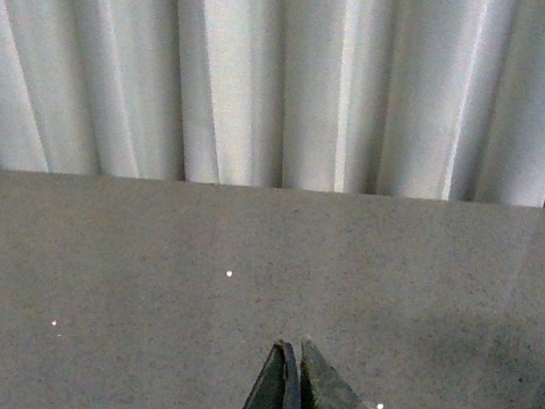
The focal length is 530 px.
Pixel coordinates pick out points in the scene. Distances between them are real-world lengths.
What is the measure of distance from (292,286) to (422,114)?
0.277m

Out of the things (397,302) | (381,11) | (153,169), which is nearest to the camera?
(397,302)

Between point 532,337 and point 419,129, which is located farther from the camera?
point 419,129

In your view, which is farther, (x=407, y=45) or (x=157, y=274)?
(x=407, y=45)

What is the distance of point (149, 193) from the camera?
0.711m

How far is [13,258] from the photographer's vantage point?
1.826 ft

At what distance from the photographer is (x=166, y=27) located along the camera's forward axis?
2.092 ft

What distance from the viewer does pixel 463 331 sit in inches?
18.57

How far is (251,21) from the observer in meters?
0.629

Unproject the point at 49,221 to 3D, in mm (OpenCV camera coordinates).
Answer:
(-273, 20, 634)

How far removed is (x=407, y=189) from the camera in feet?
2.320

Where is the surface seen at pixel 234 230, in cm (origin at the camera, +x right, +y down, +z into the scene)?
(-4.6, 3.1, 62.4)

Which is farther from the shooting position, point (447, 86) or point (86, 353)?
point (447, 86)

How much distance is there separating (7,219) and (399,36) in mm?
518

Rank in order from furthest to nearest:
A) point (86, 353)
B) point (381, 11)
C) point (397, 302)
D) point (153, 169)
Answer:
point (153, 169) → point (381, 11) → point (397, 302) → point (86, 353)

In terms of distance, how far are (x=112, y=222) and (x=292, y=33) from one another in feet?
1.010

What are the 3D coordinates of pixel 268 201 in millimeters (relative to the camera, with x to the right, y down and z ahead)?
(-6, -3, 698)

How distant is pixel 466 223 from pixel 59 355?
0.484 metres

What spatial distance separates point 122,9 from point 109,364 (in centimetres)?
40.8

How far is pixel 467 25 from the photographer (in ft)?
1.958

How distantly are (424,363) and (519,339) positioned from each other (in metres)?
0.095

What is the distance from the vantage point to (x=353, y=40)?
626 millimetres

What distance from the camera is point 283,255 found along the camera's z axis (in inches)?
22.74
